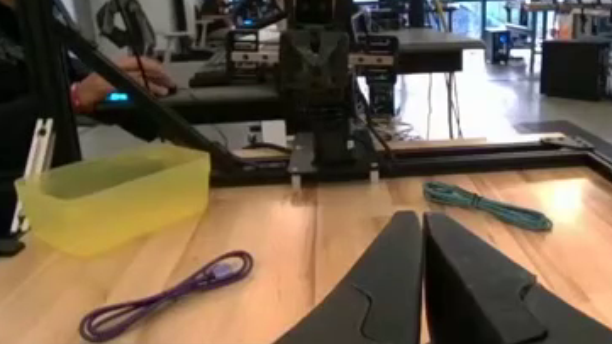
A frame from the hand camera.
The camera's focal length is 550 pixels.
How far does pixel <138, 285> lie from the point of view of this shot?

21.1 inches from the camera.

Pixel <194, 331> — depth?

About 18.0 inches from the camera.

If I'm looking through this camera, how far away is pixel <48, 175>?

It's 26.4 inches away.

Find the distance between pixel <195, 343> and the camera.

That's 17.4 inches.

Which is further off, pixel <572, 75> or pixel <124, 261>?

Pixel <572, 75> is further away.

